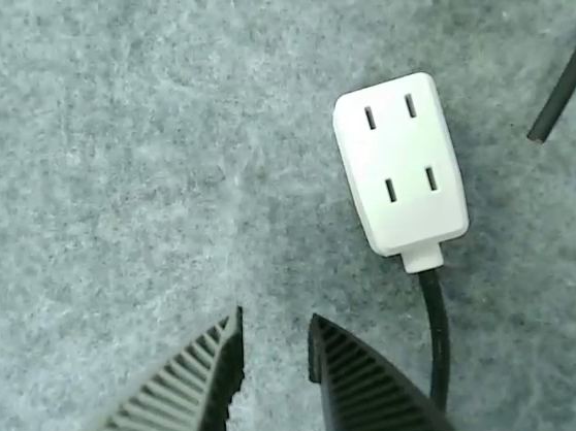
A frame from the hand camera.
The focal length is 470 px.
[INFO] the white outlet socket near [400, 166] length (mm): 44
[INFO] the white outlet socket near [400, 166] span across (mm): 28
